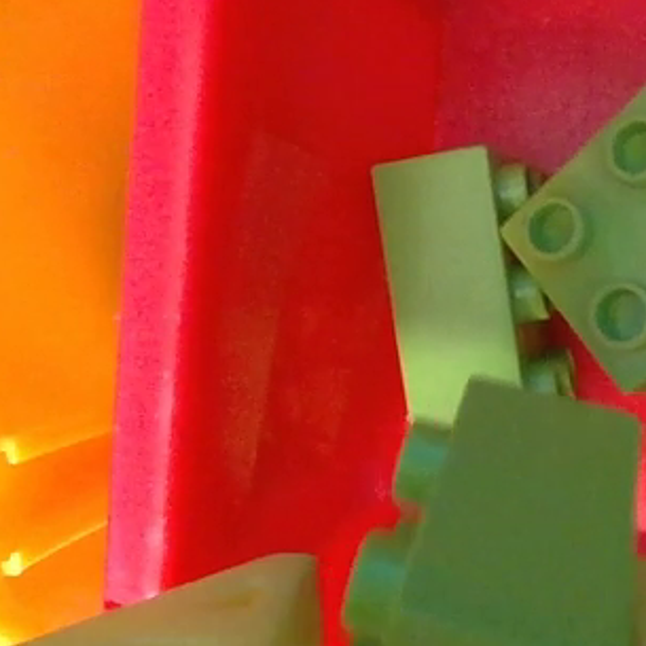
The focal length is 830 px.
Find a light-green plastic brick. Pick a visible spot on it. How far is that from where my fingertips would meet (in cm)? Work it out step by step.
Where the fingertips would meet: pixel (449, 594), depth: about 9.3 cm
Light-green plastic brick: pixel (498, 575), depth: about 7.0 cm
Forward = object depth - fingertip depth = 7.0 - 9.3 = -2.3 cm
Right of the fingertips: about 0.4 cm
Down from the fingertips: about -1.0 cm
Straight-line distance = sqrt(forward^2 + right^2 + down^2) = sqrt((-2.3)^2 + 0.4^2 + (-1.0)^2) = 2.5 cm
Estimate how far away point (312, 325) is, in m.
0.122
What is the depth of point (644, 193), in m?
0.113
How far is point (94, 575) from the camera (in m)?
0.130
